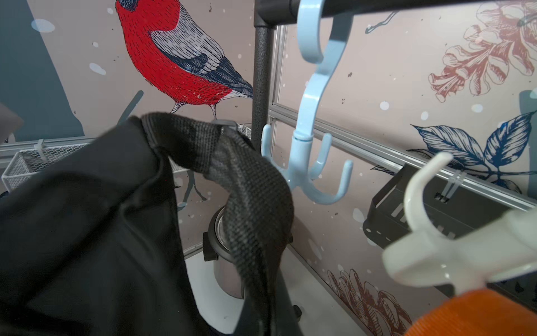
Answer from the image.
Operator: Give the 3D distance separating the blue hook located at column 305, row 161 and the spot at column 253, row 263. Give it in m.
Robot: around 0.087 m
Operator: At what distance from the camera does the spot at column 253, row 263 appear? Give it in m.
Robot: around 0.069 m
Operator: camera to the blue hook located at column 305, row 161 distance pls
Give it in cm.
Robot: around 14.0 cm
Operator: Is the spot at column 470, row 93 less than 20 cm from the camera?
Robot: no
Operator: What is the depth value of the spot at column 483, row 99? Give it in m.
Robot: around 0.282 m
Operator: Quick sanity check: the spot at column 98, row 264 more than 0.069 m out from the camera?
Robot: yes
